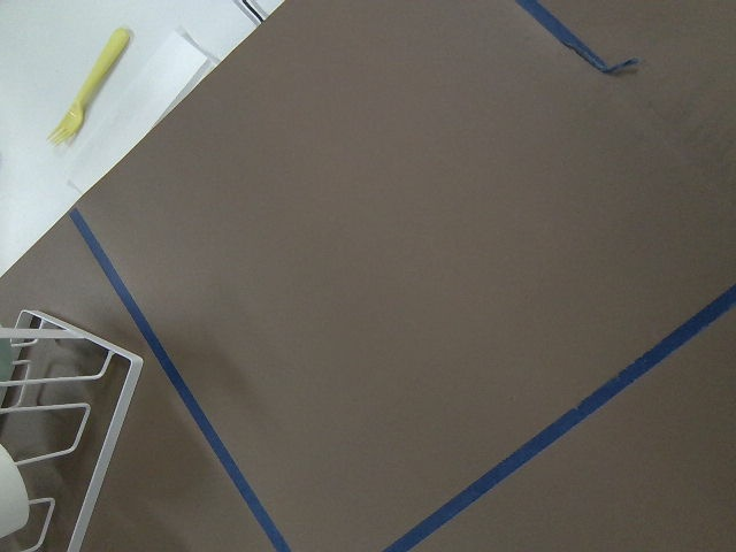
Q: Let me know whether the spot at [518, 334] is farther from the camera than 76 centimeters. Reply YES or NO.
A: NO
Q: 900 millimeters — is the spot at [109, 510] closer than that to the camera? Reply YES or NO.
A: YES
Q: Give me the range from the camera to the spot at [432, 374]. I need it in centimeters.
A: 38.5 centimeters
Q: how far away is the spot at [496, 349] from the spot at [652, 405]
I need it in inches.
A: 4.1 inches
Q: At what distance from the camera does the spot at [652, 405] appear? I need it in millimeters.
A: 345 millimeters
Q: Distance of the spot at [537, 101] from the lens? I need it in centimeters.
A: 38.7 centimeters
